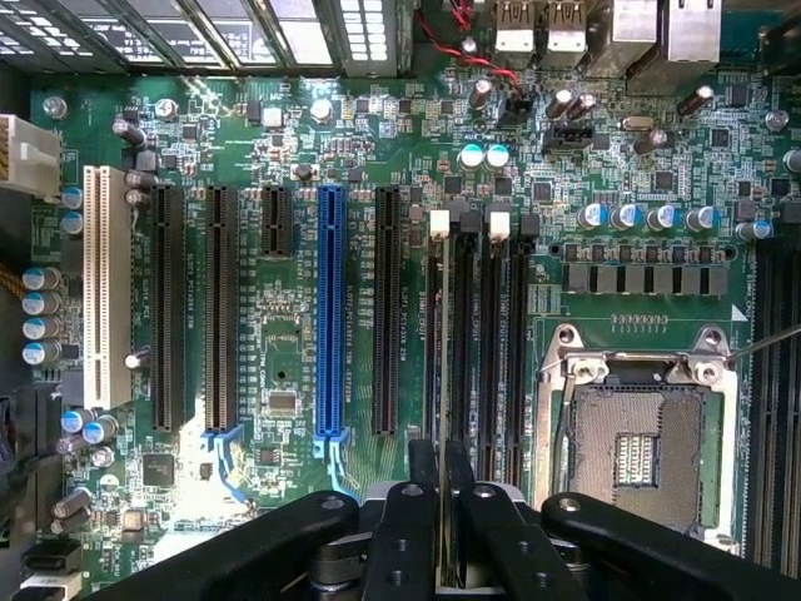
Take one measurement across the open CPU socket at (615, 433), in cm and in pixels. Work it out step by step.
Actual size: about 7.7 cm
Edge pixels: (535, 431), (734, 438)
Size in pixels = sqrt((734 - 535)^2 + (438 - 431)^2) = 199 px
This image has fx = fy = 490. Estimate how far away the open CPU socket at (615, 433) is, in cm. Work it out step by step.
Distance from the camera = focal length * actual size / size in pixels = 490 * 7.7 / 199 = 19.0 cm
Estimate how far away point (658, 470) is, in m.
0.186
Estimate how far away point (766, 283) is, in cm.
18.2
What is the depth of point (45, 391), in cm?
18.0
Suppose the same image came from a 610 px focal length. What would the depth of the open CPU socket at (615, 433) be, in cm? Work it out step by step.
Distance from the camera = focal length * actual size / size in pixels = 610 * 7.7 / 199 = 23.6 cm
